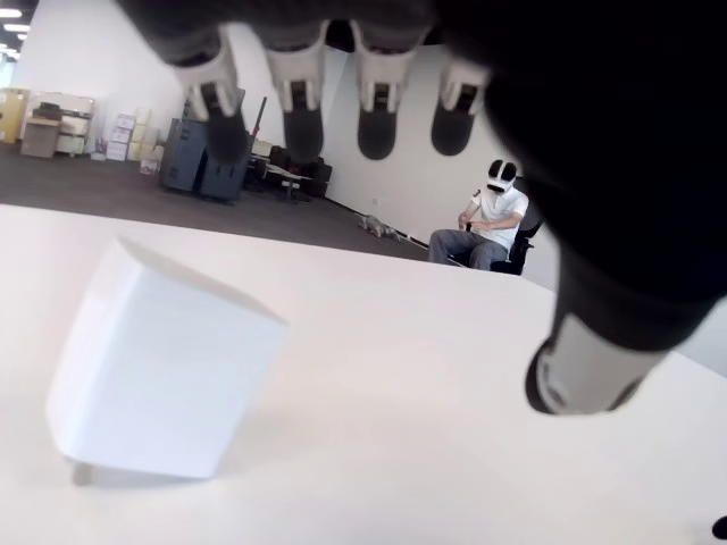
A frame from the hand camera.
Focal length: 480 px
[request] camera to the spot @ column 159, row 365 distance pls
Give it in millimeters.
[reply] 114
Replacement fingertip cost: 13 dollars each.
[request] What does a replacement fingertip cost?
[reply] 13 dollars each
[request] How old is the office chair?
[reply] Can't tell from the photo.
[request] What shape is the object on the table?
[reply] It is a boxy block with flat sides and rounded edges.
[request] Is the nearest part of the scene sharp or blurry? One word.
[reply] Blurry
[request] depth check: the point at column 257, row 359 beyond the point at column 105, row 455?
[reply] Yes
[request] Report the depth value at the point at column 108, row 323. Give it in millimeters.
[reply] 102
